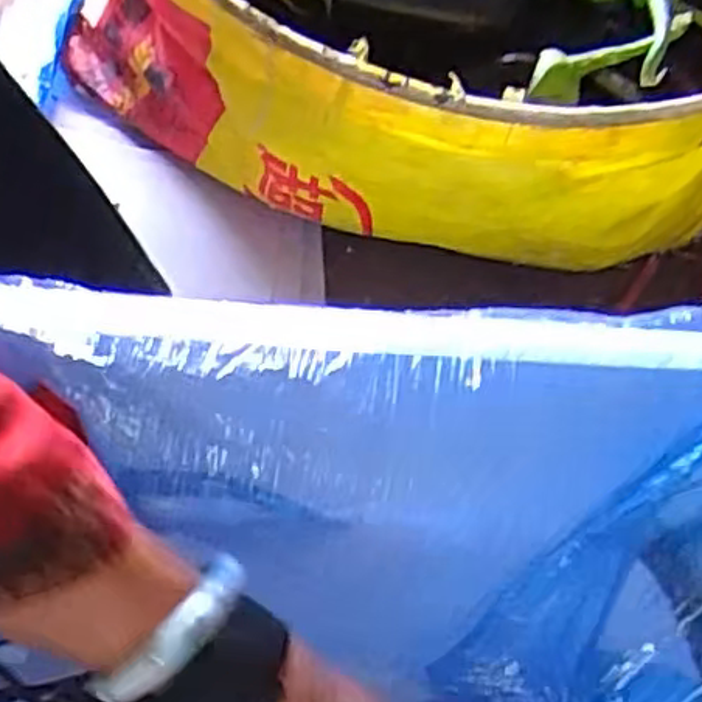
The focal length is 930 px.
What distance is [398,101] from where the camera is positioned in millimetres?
613

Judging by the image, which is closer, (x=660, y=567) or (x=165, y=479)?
(x=165, y=479)

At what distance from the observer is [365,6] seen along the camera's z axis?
669 mm

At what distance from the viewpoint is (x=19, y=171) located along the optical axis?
1.495 ft

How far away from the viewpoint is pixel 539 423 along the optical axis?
370 mm

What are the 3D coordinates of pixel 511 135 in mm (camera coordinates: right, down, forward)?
(100, -137, 626)

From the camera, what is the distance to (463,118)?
2.021 ft

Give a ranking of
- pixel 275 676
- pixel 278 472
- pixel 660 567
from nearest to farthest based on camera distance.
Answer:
1. pixel 275 676
2. pixel 278 472
3. pixel 660 567

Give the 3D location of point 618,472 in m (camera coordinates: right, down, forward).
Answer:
(0.101, 0.048, 0.377)

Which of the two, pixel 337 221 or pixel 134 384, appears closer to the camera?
pixel 134 384

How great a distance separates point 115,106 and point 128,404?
55.4 cm

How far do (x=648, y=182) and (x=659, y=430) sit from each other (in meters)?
0.36

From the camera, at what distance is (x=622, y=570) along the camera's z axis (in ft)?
1.23

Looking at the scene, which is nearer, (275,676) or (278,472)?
(275,676)

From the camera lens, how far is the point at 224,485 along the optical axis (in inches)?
13.37

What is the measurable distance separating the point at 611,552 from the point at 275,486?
13.4 cm

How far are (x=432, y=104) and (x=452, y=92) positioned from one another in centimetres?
1.4

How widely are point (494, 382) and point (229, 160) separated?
1.417 feet

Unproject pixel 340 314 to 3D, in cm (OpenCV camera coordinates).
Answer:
(-0.5, -1.4, 36.6)

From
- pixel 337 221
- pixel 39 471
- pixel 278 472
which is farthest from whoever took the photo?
pixel 337 221

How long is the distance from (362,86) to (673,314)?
0.30 m

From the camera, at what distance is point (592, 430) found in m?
0.38

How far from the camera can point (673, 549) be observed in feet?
1.23
